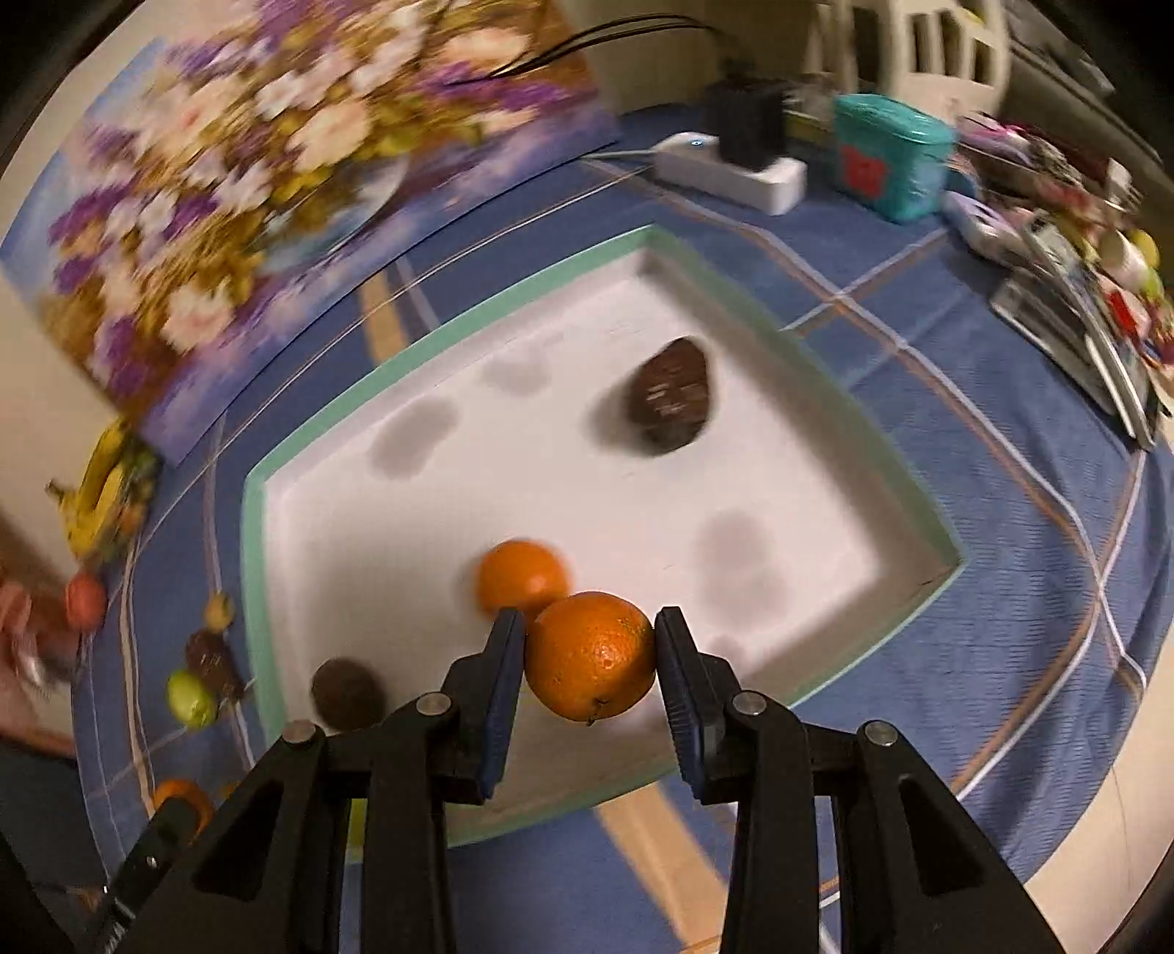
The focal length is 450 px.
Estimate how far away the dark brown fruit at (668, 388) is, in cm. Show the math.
Actual span ≈ 3.5 cm
Edges: (646, 361), (701, 428)
Span in pixels = √((701 - 646)² + (428 - 361)²) = 87 px
Depth = focal length · actual span / span in pixels = 450 · 3.5 / 87 = 18.1 cm
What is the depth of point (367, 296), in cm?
32.2
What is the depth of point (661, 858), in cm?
12.6
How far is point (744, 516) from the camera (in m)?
0.17
